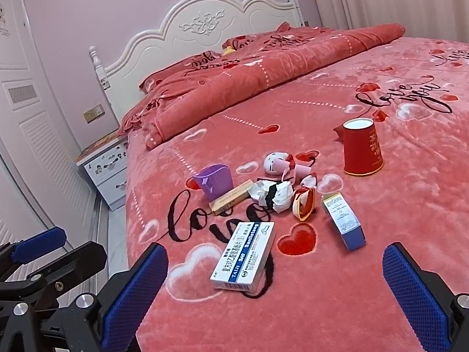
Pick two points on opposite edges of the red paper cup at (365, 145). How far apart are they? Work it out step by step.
Real span ~ 6.0 cm
Endpoints: (343, 151), (379, 142)
Span in pixels = sqrt((379 - 343)**2 + (151 - 142)**2) = 37 px
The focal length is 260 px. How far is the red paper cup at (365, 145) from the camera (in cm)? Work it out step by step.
Distance = focal length * real span / span in pixels = 260 * 6.0 / 37 = 42.2 cm
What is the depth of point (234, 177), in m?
0.544
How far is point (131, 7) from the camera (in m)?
1.535
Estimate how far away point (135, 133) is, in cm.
125.4
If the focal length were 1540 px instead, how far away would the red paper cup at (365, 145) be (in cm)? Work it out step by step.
Distance = focal length * real span / span in pixels = 1540 * 6.0 / 37 = 249.7 cm
